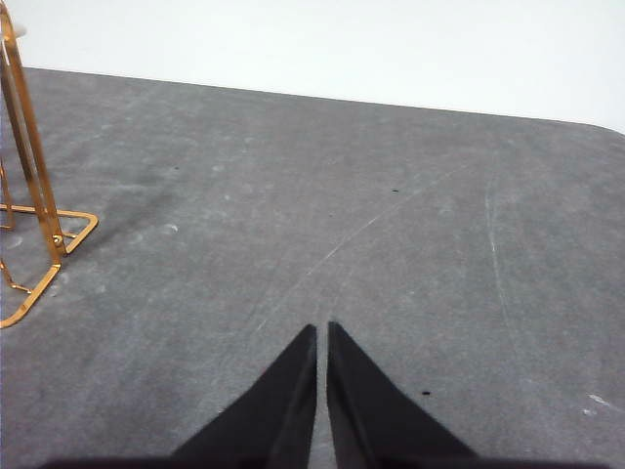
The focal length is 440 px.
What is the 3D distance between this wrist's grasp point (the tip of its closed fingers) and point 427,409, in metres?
0.147

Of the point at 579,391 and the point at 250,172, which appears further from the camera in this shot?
the point at 250,172

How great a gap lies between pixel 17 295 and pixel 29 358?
5.8 centimetres

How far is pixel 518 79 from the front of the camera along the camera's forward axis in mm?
663

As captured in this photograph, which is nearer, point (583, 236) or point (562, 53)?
point (583, 236)

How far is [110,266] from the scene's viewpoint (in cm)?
31.7

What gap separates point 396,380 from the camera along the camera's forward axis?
0.256 meters

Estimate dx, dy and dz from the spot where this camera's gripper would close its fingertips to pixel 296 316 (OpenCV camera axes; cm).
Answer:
(-1.7, 2.5, 16.9)

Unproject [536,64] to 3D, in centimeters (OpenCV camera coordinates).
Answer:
(31.8, -24.8, 65.2)

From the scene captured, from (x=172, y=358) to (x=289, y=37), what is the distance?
53.3 cm

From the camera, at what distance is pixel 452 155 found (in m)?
0.541

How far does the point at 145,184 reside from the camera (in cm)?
41.7

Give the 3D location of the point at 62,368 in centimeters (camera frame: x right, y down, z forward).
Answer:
(-14.2, 7.5, 24.3)

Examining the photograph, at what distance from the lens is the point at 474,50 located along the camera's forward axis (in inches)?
25.41

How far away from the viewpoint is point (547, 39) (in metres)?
0.632

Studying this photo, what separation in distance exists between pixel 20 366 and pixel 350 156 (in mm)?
375

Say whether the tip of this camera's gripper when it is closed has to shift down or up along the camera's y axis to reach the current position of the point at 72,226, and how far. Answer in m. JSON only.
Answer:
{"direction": "up", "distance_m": 0.035}

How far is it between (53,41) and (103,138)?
0.983 ft

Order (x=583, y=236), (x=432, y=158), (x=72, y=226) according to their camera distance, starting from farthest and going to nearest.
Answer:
(x=432, y=158), (x=583, y=236), (x=72, y=226)

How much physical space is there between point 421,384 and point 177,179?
0.300 m

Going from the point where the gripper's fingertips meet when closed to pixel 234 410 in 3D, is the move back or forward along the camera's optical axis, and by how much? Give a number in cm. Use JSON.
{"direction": "back", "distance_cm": 4.4}

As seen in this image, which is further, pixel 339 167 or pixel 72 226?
pixel 339 167

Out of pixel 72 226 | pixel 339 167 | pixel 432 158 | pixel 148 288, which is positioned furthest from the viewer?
pixel 432 158

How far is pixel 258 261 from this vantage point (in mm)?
337

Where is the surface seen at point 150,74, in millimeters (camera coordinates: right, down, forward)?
(-262, -246, 686)

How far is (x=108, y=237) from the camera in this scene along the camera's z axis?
34.4 centimetres

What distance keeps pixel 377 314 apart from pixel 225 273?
113 millimetres
